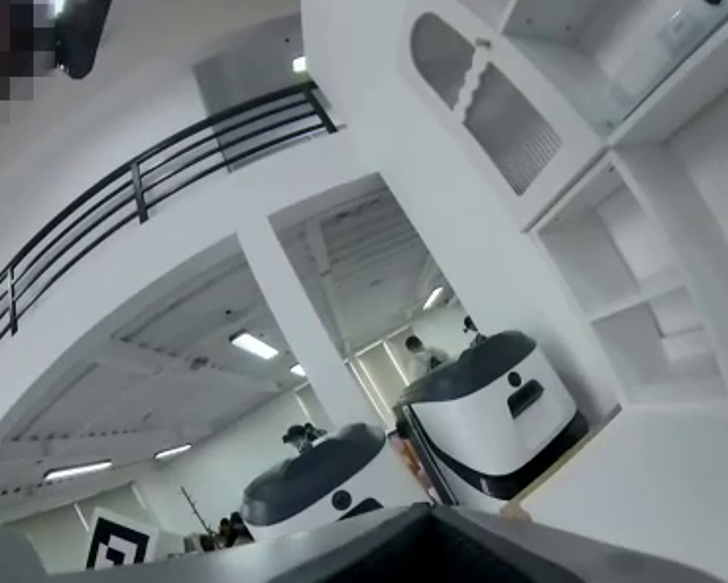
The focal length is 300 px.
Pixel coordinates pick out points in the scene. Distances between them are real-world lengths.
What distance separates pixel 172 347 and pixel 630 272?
11.896 ft

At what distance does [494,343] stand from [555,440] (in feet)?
1.328

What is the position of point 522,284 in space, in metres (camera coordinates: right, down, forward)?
(0.640, -0.050, 1.113)

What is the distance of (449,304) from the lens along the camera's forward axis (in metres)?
6.123

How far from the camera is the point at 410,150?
5.009 ft

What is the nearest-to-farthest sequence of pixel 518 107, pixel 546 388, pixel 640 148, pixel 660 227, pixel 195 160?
1. pixel 660 227
2. pixel 640 148
3. pixel 518 107
4. pixel 546 388
5. pixel 195 160

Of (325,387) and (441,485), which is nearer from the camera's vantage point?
(441,485)

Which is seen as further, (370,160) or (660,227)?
(370,160)

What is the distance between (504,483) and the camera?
724 mm

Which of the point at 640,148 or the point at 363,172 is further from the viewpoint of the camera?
the point at 363,172

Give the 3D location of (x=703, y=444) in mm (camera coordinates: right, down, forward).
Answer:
(534, 215, 234)

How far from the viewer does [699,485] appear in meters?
0.183

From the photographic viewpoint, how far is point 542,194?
0.555 m

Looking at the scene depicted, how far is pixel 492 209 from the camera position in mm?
1120

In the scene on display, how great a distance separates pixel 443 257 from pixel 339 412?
1.053 meters

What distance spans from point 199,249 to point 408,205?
1289 millimetres

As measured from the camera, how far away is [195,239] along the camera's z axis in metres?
1.845

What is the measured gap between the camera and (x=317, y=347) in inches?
64.71

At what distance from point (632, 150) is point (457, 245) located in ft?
3.668

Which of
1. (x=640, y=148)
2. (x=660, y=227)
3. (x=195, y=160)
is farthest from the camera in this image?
(x=195, y=160)

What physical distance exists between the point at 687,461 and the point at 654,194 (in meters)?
0.454

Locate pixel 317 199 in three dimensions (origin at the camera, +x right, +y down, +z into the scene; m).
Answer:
(-0.307, -0.598, 2.007)

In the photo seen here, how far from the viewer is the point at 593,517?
0.286 metres
